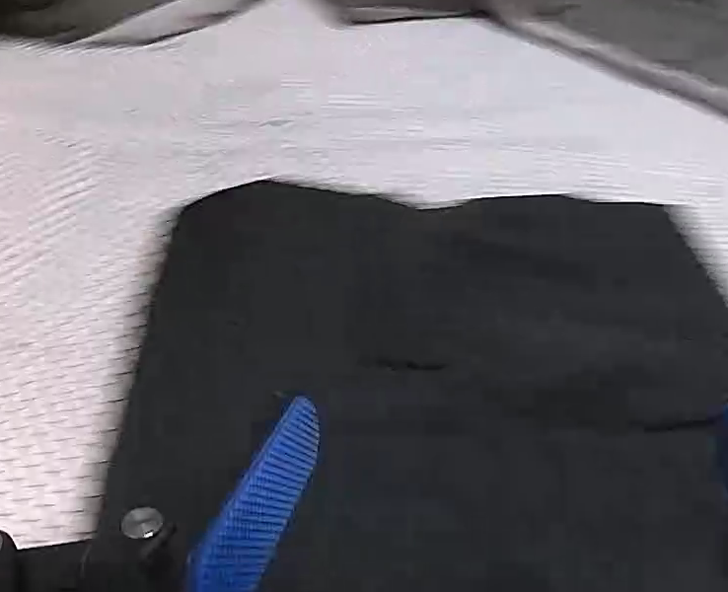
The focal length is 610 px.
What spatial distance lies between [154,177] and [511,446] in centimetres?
29.9

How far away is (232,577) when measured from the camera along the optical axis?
8.4 cm

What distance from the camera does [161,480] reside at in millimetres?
211

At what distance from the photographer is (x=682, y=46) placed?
66.0 centimetres

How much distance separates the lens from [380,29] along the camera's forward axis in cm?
64.8

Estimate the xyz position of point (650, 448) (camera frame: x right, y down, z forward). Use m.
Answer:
(0.119, 0.068, 0.236)

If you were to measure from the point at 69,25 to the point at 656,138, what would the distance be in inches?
24.25

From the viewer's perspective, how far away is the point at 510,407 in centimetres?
24.7

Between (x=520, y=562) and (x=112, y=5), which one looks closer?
(x=520, y=562)

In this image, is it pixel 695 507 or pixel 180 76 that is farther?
pixel 180 76

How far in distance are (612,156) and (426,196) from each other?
0.668 feet

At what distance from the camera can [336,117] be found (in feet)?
1.628

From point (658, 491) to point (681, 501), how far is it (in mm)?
11

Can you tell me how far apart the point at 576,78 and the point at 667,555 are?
574mm

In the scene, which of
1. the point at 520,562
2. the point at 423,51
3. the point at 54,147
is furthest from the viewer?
the point at 423,51

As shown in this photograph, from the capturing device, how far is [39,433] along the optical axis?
244mm

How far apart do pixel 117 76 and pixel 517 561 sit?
0.502 meters

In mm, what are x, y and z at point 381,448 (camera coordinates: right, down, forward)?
(5, 57, 228)

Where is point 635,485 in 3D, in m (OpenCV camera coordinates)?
(0.105, 0.079, 0.221)

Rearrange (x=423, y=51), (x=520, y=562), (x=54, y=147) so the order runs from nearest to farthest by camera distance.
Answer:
1. (x=520, y=562)
2. (x=54, y=147)
3. (x=423, y=51)

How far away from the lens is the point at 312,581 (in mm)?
185

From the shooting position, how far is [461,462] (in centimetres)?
22.6

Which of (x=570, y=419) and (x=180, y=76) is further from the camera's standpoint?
(x=180, y=76)
